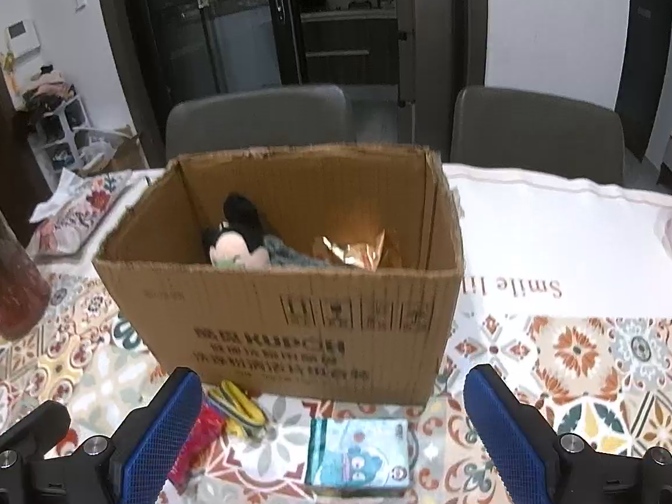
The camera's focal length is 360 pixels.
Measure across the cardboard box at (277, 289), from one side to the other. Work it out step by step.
Physical size ≈ 19.9 cm
Edge pixels: (275, 392), (282, 148)
Apparent size = √((282 - 275)² + (392 - 148)²) = 244 px
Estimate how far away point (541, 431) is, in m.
0.072
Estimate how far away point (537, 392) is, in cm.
26.0
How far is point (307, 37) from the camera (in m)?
2.658
